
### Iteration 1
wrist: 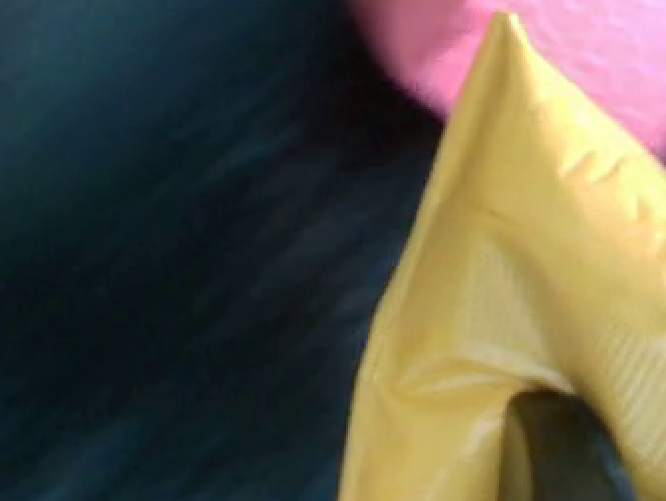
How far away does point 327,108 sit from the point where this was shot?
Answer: roughly 18.8 centimeters
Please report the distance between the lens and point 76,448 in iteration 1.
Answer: roughly 17.0 centimeters

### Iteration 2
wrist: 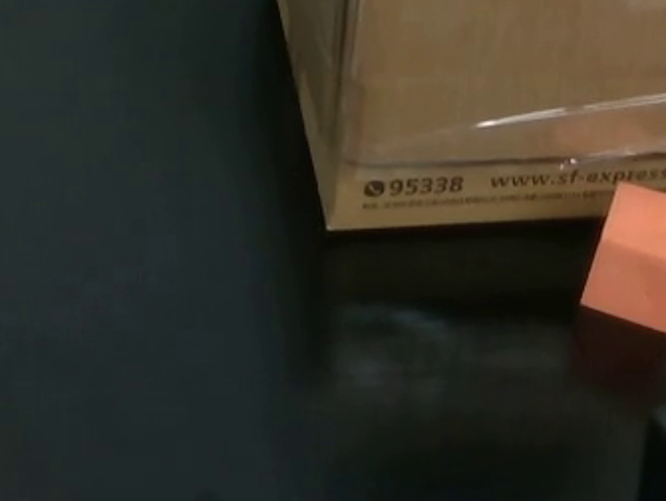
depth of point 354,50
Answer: roughly 43.3 centimeters

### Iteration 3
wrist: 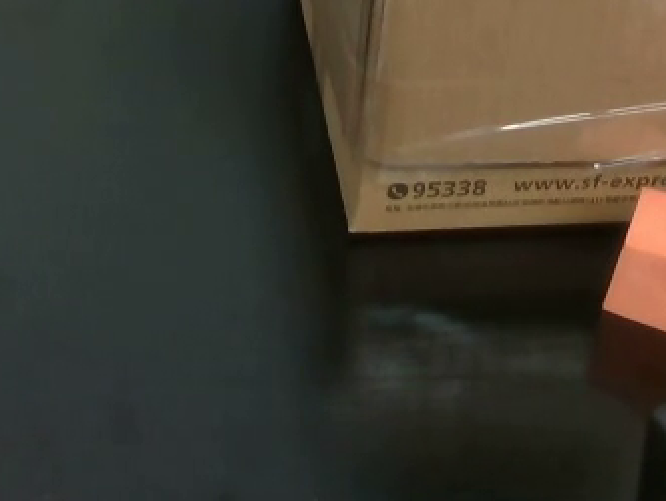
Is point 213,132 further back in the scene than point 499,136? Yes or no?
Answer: yes
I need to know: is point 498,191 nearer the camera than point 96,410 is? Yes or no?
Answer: no
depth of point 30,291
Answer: roughly 46.9 centimeters
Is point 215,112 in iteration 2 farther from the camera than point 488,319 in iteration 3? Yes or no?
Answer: yes
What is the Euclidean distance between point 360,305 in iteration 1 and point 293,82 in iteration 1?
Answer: roughly 3.7 centimeters
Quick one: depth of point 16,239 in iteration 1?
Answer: roughly 17.2 centimeters
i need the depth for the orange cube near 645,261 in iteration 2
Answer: roughly 46.1 centimeters
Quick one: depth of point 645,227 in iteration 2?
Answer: roughly 46.8 centimeters
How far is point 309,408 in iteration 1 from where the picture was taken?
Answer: roughly 17.9 centimeters
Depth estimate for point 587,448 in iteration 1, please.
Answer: roughly 10.1 centimeters
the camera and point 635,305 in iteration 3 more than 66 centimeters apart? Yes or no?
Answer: no
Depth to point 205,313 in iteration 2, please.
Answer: roughly 46.6 centimeters
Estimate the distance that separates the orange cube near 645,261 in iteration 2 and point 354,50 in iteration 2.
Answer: roughly 13.6 centimeters
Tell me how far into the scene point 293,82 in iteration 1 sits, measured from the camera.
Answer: roughly 18.8 centimeters
